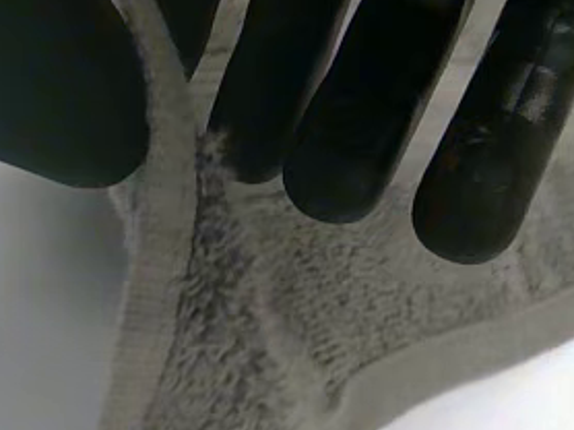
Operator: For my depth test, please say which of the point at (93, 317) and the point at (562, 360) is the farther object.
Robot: The point at (562, 360).
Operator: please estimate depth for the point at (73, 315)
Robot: 20.8 cm.
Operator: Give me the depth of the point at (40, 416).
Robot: 19.6 cm.
